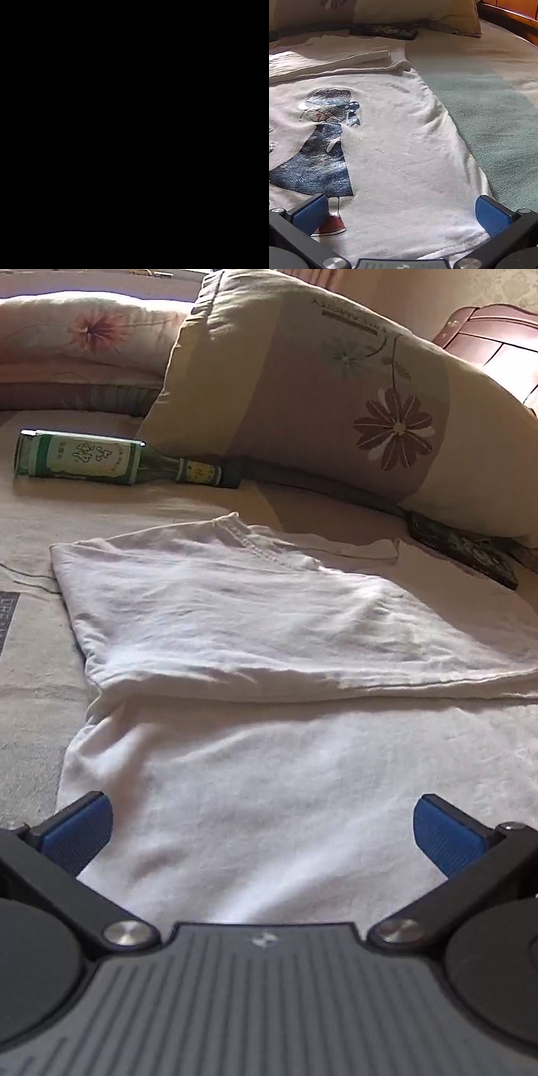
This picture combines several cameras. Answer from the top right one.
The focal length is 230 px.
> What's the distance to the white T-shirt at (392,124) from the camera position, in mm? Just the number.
221
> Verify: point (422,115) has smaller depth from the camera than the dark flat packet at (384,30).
Yes
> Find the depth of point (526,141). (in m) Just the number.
0.202
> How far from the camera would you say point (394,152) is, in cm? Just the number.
19.2
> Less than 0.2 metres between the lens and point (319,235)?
Yes
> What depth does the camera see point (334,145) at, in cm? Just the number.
19.5
